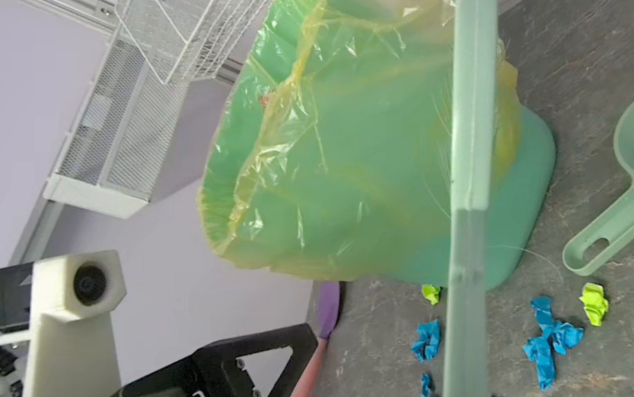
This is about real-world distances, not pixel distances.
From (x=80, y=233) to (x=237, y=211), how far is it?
581 millimetres

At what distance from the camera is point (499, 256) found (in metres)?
0.403

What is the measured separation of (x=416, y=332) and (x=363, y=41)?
36.2cm

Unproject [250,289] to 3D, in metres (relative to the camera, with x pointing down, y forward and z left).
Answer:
(0.145, 0.896, 0.100)

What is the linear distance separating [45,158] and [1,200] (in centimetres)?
7.0

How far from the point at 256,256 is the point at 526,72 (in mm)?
350

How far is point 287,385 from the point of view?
302 mm

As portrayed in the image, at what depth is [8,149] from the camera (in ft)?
2.654

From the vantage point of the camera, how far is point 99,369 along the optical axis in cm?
29.4

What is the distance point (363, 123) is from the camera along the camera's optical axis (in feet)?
0.967

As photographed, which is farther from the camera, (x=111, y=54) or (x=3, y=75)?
(x=3, y=75)

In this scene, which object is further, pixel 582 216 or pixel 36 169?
pixel 36 169

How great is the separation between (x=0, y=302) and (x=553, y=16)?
19.70 inches

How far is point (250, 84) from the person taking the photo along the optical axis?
0.496m

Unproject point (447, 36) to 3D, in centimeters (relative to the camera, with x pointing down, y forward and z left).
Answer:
(-10.3, 29.6, -8.7)

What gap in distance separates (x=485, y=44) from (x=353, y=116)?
7.68 inches

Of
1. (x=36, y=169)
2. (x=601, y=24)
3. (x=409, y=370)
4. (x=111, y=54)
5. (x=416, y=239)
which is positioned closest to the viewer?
(x=416, y=239)

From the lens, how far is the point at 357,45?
0.293 metres

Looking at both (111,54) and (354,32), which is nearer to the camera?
(354,32)

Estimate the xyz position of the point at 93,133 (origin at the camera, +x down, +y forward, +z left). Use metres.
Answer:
(-0.086, 0.739, 0.280)

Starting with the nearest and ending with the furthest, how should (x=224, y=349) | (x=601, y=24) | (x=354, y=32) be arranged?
(x=354, y=32)
(x=224, y=349)
(x=601, y=24)

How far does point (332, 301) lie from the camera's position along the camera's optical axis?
2.459 ft

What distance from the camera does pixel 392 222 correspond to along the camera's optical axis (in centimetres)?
33.0
